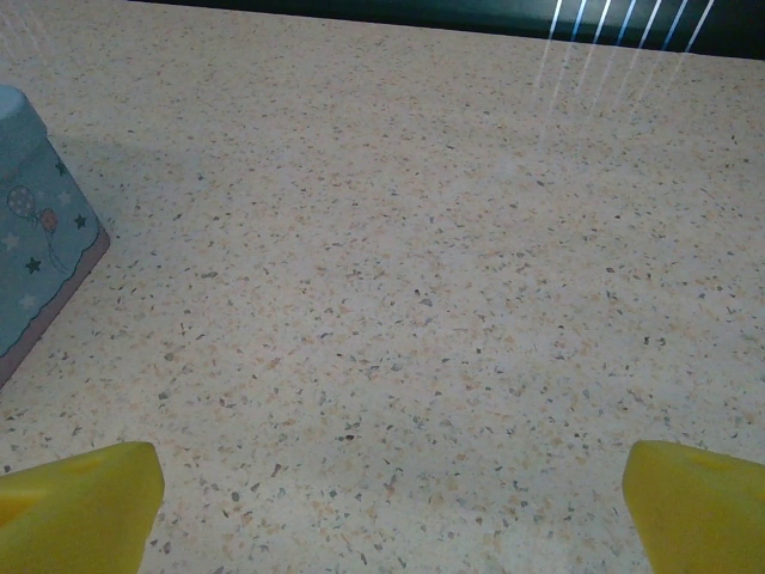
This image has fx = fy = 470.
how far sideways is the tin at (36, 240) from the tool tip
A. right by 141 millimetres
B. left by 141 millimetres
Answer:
B.
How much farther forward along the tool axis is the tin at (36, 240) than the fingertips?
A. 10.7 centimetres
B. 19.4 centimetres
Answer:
A.
